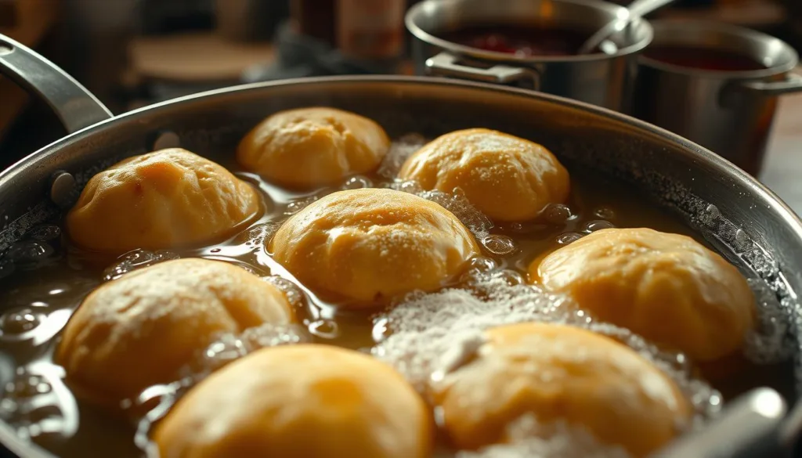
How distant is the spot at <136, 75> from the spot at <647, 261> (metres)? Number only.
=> 0.683
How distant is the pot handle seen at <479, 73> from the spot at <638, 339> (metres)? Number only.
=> 0.247
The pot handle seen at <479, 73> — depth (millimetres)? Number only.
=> 779
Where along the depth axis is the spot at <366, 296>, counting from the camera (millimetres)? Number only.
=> 649
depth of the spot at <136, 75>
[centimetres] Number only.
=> 115.3
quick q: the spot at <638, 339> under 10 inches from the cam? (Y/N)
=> N.
